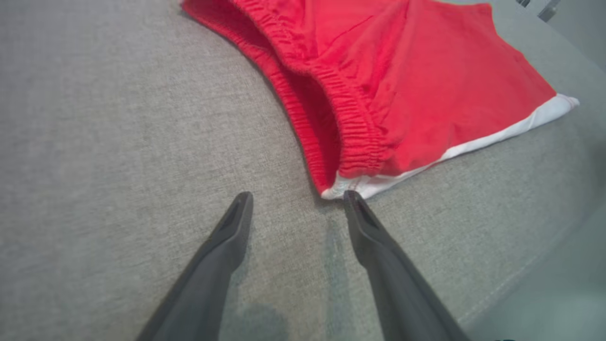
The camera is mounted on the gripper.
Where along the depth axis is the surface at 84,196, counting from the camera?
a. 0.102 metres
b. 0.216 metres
a.
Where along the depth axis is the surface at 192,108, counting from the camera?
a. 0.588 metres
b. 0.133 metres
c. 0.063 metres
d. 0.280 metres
b.
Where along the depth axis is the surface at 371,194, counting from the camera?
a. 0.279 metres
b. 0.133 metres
b.
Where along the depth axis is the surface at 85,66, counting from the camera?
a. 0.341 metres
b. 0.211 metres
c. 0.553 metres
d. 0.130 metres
d.
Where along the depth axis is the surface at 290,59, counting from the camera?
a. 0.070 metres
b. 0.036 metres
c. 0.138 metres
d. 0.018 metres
c.
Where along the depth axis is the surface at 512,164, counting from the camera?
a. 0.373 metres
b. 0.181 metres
b.
